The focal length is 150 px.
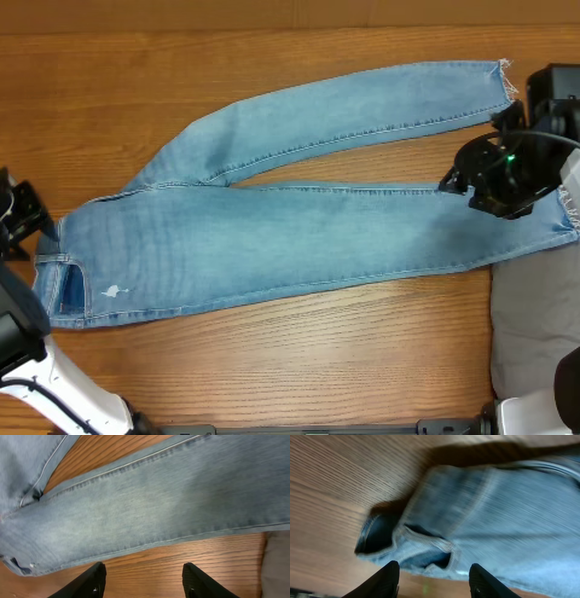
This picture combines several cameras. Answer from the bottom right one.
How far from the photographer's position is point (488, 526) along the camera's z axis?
5.81 inches

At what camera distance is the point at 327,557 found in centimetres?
23.8

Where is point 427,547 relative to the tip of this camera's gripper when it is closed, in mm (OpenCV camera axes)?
(-7, -3, 54)

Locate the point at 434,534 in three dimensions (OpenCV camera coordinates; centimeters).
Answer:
(-0.1, 1.7, 13.8)

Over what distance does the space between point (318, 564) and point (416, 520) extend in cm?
23.4

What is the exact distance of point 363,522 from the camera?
7.61 inches

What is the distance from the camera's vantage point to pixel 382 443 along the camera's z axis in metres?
0.14

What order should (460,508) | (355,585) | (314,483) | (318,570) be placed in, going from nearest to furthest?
(460,508)
(314,483)
(318,570)
(355,585)

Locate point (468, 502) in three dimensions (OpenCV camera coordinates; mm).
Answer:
(28, -12, 126)

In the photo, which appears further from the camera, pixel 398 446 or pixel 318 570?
pixel 318 570

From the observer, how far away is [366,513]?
0.18m

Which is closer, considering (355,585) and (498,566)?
(498,566)

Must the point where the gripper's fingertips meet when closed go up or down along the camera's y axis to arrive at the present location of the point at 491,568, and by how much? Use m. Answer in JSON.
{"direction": "down", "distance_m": 0.039}

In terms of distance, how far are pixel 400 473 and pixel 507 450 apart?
0.11 metres

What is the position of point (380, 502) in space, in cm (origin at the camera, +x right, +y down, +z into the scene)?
(-6.5, -1.6, 17.6)

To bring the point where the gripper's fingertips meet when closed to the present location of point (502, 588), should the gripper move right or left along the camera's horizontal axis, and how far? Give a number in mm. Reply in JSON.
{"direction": "right", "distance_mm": 29}

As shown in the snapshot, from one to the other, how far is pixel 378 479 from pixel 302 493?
0.09 metres

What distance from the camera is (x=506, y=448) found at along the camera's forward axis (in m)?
0.14

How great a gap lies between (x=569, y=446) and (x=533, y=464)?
49mm

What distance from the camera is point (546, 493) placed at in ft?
0.45

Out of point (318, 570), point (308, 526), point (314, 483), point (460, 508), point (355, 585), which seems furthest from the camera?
point (355, 585)

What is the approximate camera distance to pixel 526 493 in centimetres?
13.3

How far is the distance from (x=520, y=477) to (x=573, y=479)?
60 millimetres

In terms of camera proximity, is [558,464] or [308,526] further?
[308,526]

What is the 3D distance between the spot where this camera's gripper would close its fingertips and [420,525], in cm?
4.5

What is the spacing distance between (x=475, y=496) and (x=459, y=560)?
8.3 centimetres

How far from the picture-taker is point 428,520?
12.8 cm
